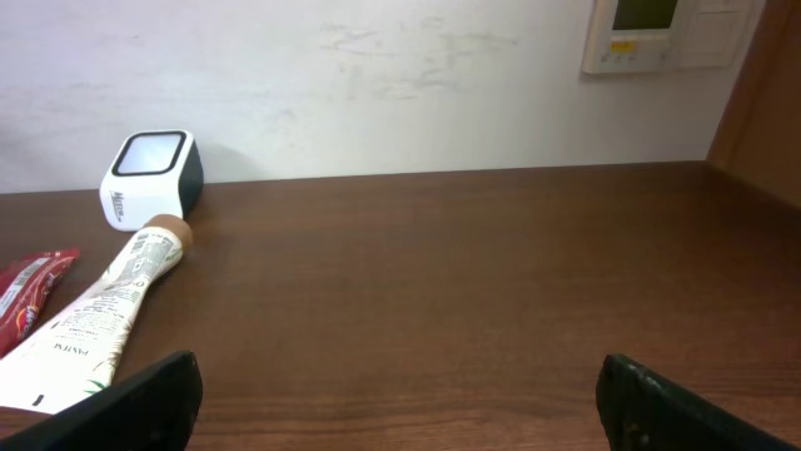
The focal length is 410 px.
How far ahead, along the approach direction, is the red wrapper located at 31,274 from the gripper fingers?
24.5 centimeters

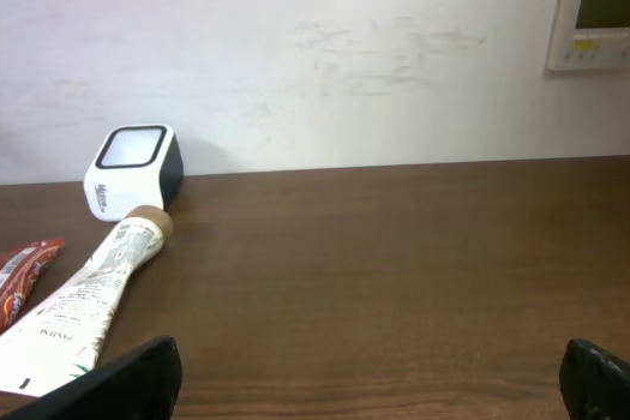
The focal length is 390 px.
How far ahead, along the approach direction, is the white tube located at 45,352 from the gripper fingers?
14.0 centimeters

